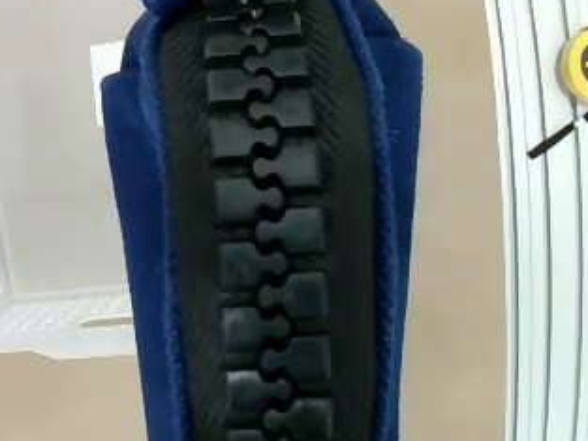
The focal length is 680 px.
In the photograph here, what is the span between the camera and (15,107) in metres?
0.405

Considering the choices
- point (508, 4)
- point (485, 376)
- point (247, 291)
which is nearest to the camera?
point (247, 291)

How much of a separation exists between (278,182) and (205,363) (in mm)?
22

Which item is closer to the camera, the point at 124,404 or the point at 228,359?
the point at 228,359

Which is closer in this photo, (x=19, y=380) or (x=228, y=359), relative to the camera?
(x=228, y=359)

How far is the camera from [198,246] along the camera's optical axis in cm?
7.6

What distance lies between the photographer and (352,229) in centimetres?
7.7

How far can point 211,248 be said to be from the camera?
75mm

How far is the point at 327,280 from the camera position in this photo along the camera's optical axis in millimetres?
75

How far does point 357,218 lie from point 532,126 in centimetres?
50.6

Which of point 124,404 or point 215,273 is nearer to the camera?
point 215,273

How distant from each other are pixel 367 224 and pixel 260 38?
0.97 inches

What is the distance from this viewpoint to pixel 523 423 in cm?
57.5

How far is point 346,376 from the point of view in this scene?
0.251ft

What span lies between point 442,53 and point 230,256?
0.354 m

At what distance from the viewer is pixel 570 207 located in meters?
0.548

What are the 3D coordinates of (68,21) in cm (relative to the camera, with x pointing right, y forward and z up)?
(-13.7, 39.8, 12.7)

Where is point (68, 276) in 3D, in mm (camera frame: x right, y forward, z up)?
(-143, 417, -34)

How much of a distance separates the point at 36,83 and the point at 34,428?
0.237 meters

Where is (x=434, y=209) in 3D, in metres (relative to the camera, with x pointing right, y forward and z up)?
(0.086, 0.410, 0.008)

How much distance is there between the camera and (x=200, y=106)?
0.252 feet

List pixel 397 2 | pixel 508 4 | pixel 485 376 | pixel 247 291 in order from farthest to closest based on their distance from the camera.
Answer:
pixel 508 4, pixel 485 376, pixel 397 2, pixel 247 291
